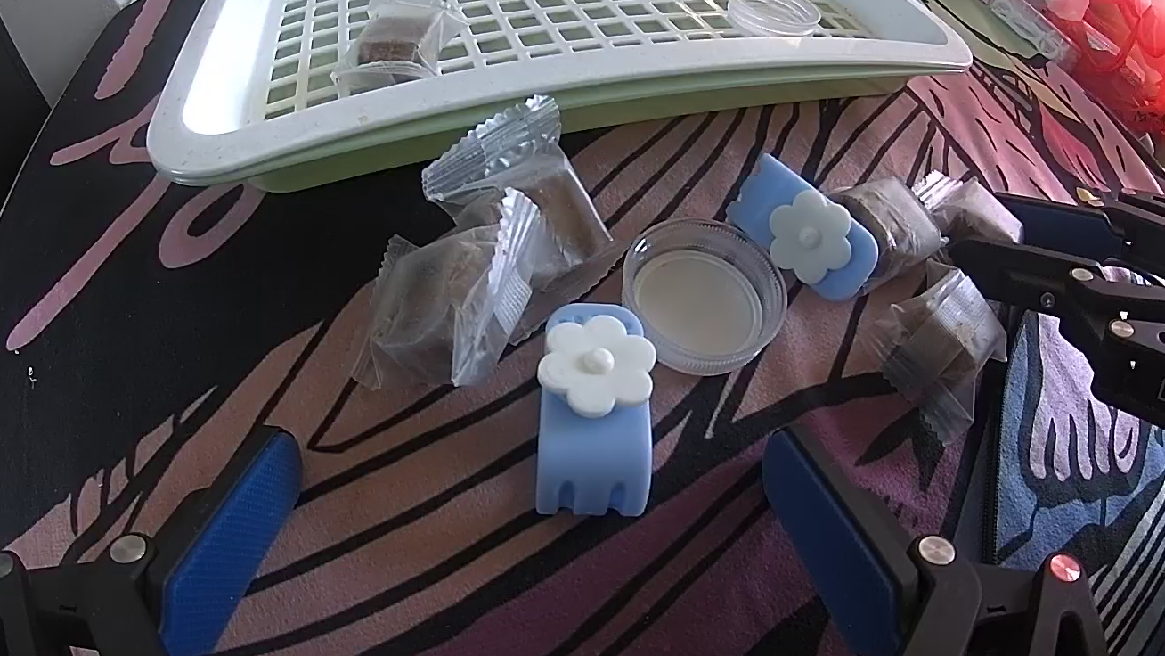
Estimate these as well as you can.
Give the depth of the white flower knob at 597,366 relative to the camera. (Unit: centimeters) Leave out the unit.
9.9
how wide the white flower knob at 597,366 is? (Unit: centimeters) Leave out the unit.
2.2
